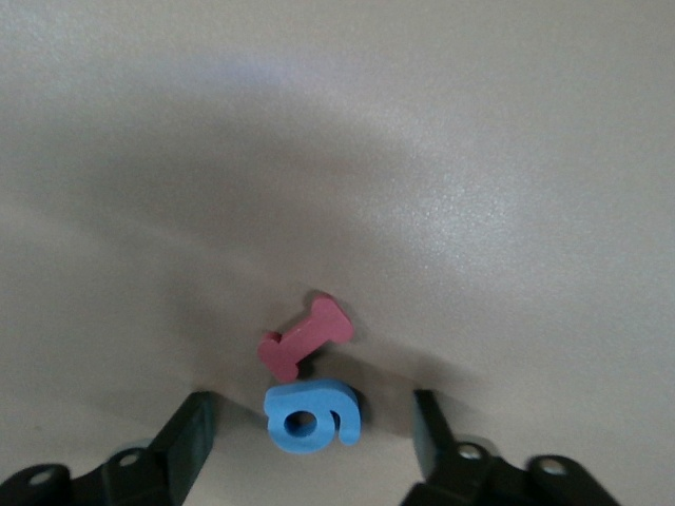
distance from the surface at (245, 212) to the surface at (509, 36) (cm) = 10.2
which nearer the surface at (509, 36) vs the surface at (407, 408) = surface at (509, 36)
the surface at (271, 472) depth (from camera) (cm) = 15.4
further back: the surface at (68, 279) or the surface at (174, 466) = surface at (68, 279)
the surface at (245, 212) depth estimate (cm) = 13.6
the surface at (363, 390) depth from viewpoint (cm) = 14.9
